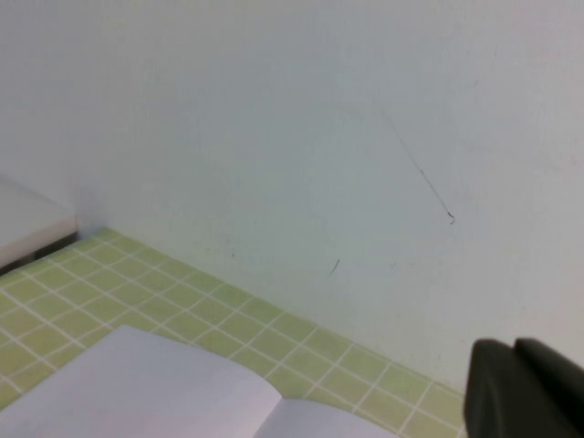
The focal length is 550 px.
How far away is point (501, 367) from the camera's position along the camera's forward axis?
10.1 cm

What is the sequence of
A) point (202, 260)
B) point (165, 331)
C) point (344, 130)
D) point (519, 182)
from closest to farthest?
point (519, 182) → point (344, 130) → point (165, 331) → point (202, 260)

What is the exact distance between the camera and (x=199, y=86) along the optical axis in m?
0.604

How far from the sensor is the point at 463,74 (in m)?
0.460

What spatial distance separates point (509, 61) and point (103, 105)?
479 mm

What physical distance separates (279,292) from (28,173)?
0.437 m

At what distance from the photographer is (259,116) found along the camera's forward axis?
581 mm

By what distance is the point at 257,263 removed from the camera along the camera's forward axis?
2.202ft

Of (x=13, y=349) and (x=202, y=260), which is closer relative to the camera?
(x=13, y=349)

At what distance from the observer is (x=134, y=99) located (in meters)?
0.663

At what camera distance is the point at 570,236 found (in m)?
0.473

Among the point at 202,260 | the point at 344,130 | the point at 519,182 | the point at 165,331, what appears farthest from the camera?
the point at 202,260

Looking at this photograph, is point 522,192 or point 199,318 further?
point 199,318

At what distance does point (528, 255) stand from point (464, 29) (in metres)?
0.205

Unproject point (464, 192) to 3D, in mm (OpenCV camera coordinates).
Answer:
(158, -36, 504)

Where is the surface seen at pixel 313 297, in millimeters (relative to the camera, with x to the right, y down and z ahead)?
(27, 78, 653)

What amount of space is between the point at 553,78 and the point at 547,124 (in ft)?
0.120

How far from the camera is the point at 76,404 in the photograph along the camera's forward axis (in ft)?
1.647

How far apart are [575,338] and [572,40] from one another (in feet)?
0.862

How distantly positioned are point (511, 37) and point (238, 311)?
0.400 m

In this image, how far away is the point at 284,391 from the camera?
0.553 m

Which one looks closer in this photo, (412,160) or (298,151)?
(412,160)

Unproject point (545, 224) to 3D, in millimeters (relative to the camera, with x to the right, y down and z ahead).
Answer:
(219, -6, 479)
